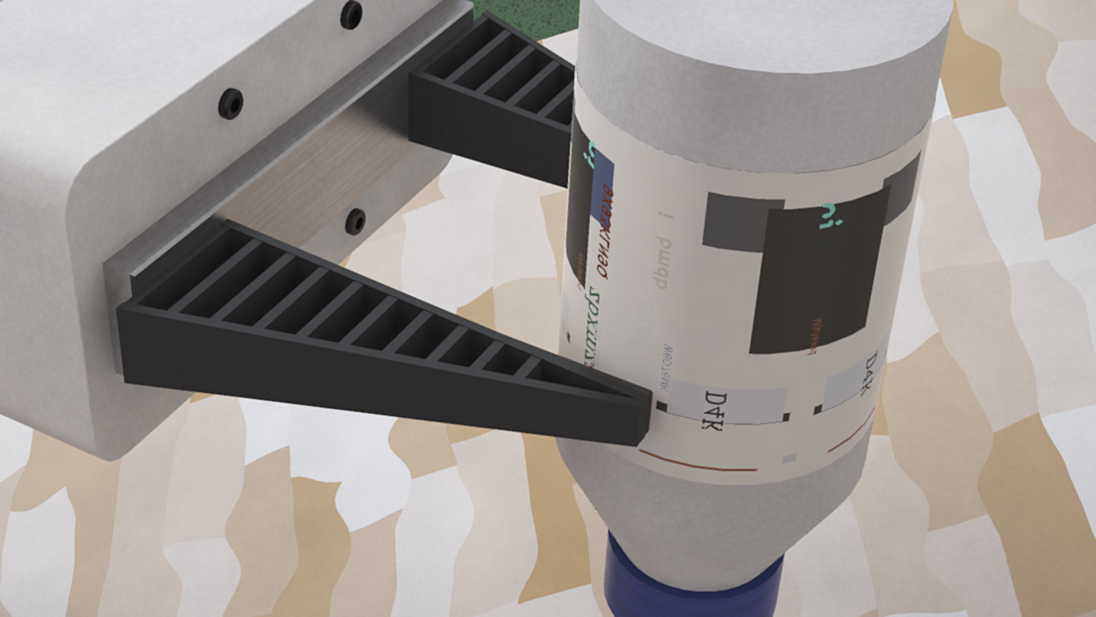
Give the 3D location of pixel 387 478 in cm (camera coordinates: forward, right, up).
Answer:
(54.8, -4.6, -4.8)

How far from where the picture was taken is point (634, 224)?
0.264m

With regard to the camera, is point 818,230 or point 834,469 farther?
point 834,469

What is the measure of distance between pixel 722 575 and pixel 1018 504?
18.9cm

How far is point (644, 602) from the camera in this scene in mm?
318

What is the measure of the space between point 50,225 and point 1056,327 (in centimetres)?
31.0

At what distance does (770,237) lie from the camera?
25.8cm

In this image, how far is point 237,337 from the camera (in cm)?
28.1

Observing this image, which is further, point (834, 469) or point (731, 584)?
point (731, 584)

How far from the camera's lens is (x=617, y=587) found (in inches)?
12.72

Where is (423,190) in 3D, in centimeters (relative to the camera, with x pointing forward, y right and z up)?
(63.0, -4.1, 3.8)

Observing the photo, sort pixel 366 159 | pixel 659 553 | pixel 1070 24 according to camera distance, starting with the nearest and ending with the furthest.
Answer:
pixel 659 553
pixel 366 159
pixel 1070 24

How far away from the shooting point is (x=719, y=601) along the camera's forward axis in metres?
0.314

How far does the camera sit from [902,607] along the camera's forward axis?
0.465 meters

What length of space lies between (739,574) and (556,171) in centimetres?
7.7

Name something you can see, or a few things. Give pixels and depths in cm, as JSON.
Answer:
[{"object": "bottle", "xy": [738, 272], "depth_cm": 26.1}]

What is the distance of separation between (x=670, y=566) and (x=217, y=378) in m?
0.078

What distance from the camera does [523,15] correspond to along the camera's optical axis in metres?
1.795
